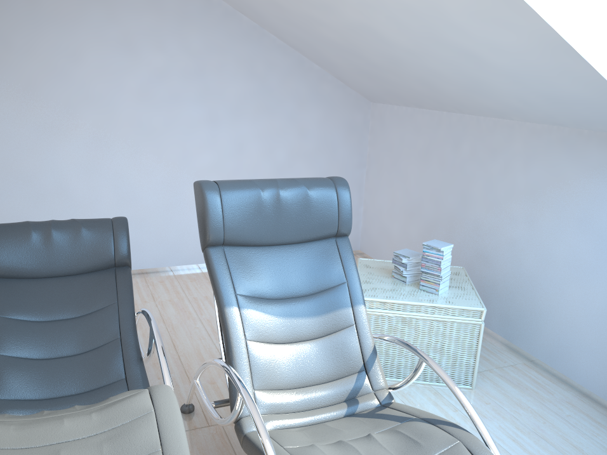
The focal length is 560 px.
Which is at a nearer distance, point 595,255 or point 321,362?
point 321,362

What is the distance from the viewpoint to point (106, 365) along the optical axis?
249cm

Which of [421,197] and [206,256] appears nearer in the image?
[206,256]

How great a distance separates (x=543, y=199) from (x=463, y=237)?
2.66 feet

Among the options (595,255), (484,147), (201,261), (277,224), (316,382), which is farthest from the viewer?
(201,261)

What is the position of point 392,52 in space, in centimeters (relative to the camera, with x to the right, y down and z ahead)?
(57, -113, 363)

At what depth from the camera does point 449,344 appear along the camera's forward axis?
10.7 feet

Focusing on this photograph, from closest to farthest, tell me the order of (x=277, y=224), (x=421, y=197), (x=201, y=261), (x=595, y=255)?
(x=277, y=224) < (x=595, y=255) < (x=421, y=197) < (x=201, y=261)

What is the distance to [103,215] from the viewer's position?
4.60m

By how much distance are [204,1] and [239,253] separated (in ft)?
9.15

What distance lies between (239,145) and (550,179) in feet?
8.40

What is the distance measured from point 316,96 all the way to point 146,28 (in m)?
1.56

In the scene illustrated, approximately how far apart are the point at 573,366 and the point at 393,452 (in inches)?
76.7

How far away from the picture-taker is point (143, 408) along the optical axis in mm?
1746

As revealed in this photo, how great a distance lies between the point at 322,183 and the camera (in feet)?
8.82

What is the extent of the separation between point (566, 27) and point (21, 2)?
3593mm

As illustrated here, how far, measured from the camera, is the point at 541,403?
3.20 meters

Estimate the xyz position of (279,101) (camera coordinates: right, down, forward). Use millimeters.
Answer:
(-210, -1111, 4946)

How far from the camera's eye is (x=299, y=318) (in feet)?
8.19

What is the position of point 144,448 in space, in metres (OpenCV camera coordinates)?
(-0.45, 0.62, 1.57)

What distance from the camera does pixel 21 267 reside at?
107 inches

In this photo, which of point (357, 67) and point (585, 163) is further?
point (357, 67)

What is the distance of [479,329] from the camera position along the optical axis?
321cm
